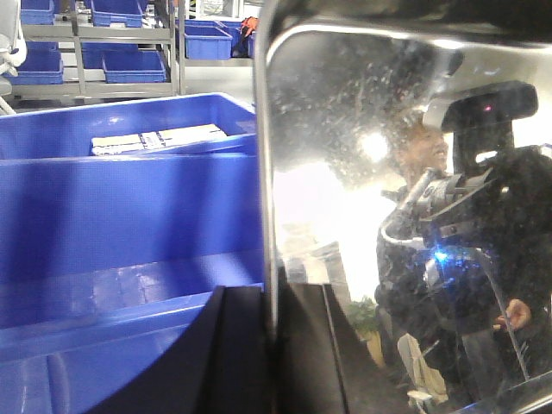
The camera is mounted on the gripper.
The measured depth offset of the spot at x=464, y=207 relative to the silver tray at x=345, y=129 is 1.2 inches.
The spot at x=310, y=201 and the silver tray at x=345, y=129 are 1.1 inches apart.
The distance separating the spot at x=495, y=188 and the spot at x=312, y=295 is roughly 4.7 inches.
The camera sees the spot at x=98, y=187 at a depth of 21.9 inches.
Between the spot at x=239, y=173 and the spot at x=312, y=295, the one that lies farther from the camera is the spot at x=239, y=173.
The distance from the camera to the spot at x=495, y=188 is 7.2 inches.
